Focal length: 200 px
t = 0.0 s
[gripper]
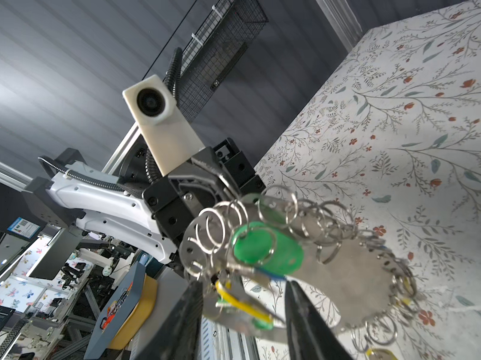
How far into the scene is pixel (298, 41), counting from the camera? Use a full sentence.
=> Along the camera's viewing axis, pixel (298, 41) is 66.4 centimetres out.
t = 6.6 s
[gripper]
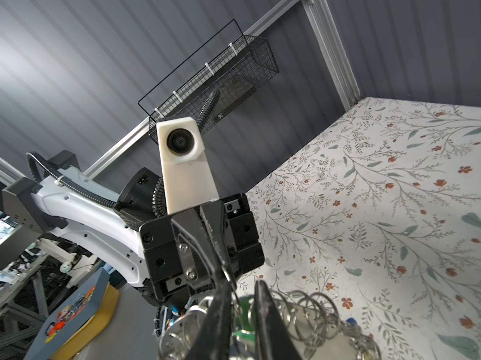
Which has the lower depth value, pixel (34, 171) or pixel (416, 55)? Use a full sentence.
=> Of pixel (34, 171) and pixel (416, 55), the shallower in depth is pixel (34, 171).
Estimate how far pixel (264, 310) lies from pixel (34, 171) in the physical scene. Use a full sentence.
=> A string stretched from pixel (34, 171) to pixel (264, 310) would measure 47.3 centimetres.
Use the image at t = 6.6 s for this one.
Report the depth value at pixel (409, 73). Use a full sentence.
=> The camera is separated from pixel (409, 73) by 51.1 centimetres.
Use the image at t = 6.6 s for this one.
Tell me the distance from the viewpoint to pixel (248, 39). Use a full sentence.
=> The z-distance from the camera to pixel (248, 39) is 60.2 centimetres.
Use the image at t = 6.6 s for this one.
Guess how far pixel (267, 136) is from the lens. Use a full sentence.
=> The camera depth at pixel (267, 136) is 74.6 centimetres.
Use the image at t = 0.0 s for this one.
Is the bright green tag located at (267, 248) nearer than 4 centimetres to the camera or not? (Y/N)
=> N
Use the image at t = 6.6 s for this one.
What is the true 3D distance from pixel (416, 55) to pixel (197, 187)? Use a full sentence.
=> The distance from pixel (416, 55) to pixel (197, 187) is 60.6 centimetres.
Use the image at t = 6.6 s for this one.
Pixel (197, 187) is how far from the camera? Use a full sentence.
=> Along the camera's viewing axis, pixel (197, 187) is 18.4 centimetres out.
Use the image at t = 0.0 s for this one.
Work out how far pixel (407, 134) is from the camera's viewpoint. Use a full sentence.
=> The distance from the camera to pixel (407, 134) is 33.8 centimetres.
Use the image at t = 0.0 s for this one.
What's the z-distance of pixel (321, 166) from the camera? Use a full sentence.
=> In camera coordinates, pixel (321, 166) has a depth of 45.9 centimetres.
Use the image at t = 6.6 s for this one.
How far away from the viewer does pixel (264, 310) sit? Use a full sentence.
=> Looking through the camera, pixel (264, 310) is about 7.4 centimetres away.
